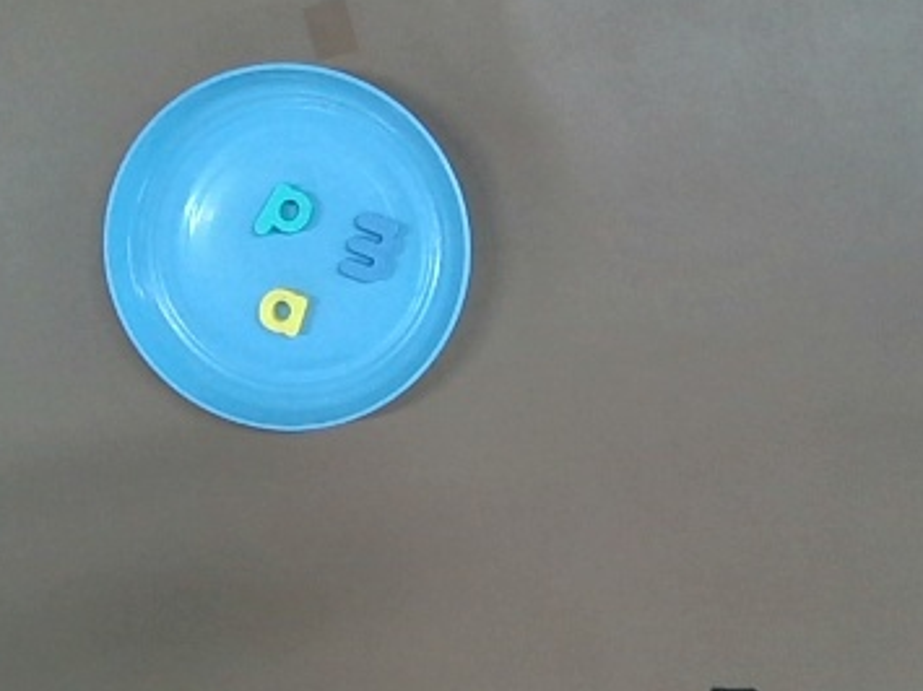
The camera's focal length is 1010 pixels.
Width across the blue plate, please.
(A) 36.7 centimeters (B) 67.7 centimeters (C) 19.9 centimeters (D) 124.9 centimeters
(C) 19.9 centimeters
